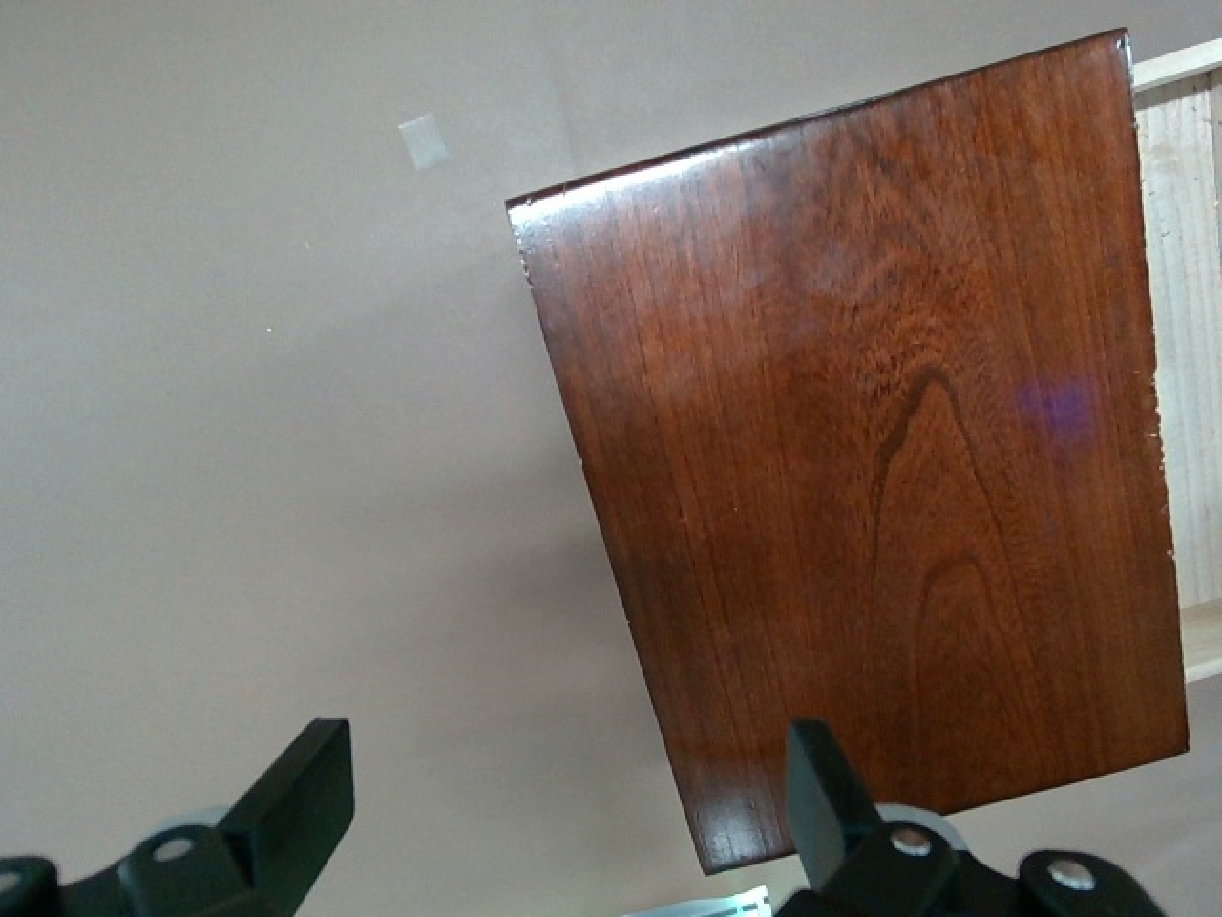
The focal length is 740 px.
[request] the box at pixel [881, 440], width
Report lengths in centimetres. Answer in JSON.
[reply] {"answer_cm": 25.2}
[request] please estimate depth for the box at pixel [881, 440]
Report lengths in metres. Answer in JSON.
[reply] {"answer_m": 0.326}
